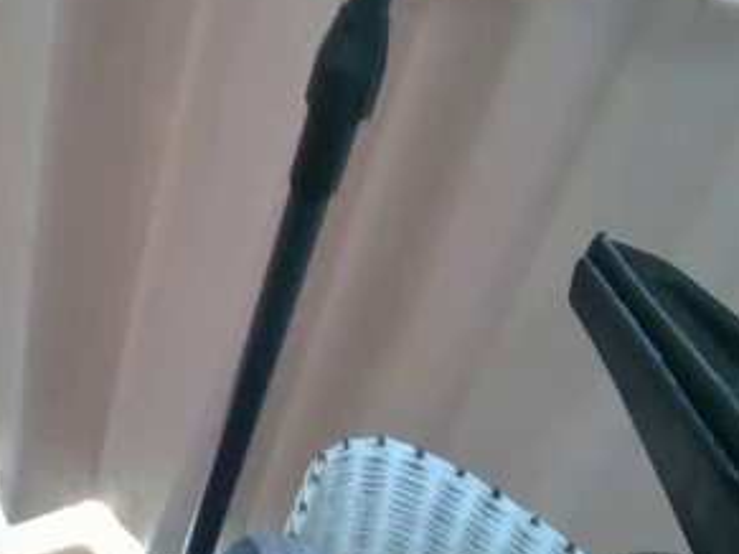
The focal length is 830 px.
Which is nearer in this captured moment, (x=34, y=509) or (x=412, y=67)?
(x=412, y=67)

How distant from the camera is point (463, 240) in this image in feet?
2.712

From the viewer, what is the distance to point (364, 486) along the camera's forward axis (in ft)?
2.386

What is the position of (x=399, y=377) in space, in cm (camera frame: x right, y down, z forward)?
(3.0, 11.0, 91.5)

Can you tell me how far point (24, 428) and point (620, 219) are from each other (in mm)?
684

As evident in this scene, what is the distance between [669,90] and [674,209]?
4.76 inches

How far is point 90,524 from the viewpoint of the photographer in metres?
0.962

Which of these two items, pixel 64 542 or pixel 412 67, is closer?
pixel 412 67

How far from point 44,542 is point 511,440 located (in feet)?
1.819

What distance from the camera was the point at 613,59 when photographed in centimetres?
73.0

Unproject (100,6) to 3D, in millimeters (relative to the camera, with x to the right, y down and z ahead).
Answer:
(-226, -228, 670)

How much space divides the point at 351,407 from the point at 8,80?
1.618 ft

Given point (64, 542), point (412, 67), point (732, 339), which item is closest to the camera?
point (732, 339)

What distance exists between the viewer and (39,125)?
73.3 centimetres

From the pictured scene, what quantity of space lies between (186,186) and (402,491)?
34.1 cm

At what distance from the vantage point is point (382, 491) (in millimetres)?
726

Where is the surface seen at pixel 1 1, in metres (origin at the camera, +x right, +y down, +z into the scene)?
(-0.312, -0.236, 0.664)

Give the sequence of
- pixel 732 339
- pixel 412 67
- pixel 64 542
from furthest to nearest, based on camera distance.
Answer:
1. pixel 64 542
2. pixel 412 67
3. pixel 732 339

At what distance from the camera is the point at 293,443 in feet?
3.037

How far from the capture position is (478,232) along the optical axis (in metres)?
0.821

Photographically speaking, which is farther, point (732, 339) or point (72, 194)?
point (72, 194)

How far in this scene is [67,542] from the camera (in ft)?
3.070

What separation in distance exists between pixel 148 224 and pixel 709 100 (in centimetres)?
50.8
